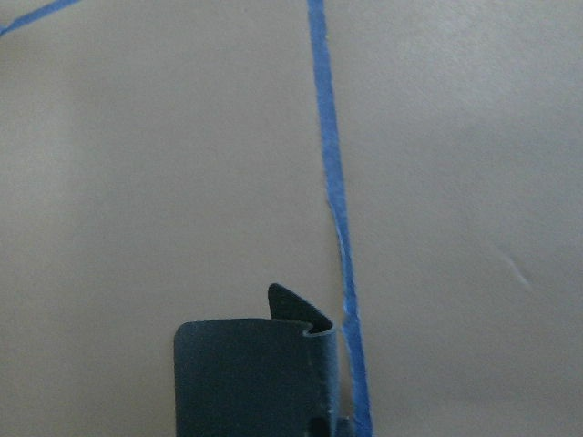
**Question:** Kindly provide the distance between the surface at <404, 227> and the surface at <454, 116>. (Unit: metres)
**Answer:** 0.062m.

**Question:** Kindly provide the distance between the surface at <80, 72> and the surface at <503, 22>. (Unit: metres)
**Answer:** 0.278m.

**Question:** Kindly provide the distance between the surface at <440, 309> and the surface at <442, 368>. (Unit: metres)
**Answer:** 0.027m.

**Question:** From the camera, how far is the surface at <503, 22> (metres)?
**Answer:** 0.211m.

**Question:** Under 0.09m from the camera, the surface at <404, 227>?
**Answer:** Nope.

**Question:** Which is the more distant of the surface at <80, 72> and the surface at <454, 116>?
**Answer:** The surface at <80, 72>.

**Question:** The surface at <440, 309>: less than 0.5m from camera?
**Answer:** Yep.

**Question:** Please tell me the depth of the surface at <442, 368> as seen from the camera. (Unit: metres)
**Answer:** 0.198m.

